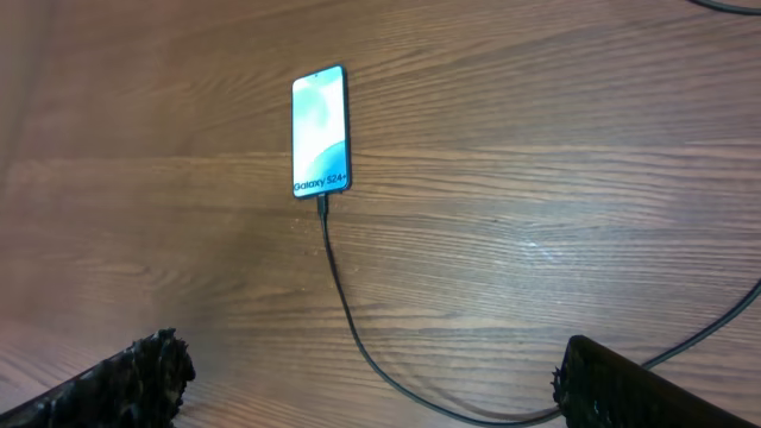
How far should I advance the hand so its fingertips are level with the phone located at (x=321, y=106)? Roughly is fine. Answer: 40 centimetres
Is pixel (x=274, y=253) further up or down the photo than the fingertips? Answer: up
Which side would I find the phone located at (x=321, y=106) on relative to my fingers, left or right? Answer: left
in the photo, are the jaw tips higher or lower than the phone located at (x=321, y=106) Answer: lower
